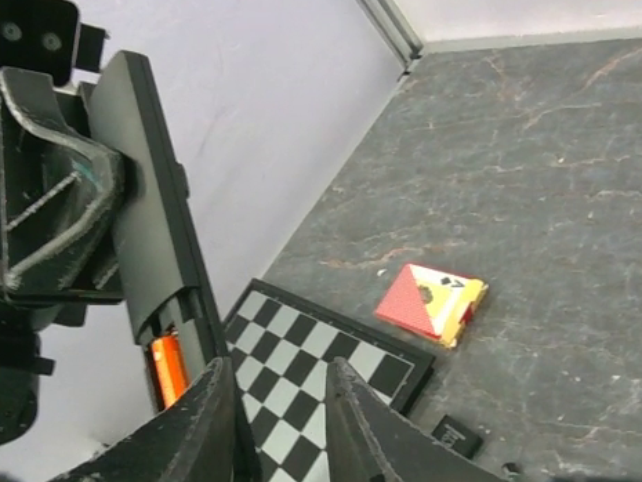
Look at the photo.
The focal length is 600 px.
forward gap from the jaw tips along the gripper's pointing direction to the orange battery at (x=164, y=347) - 0.020 m
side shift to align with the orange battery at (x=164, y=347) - left 0.034 m
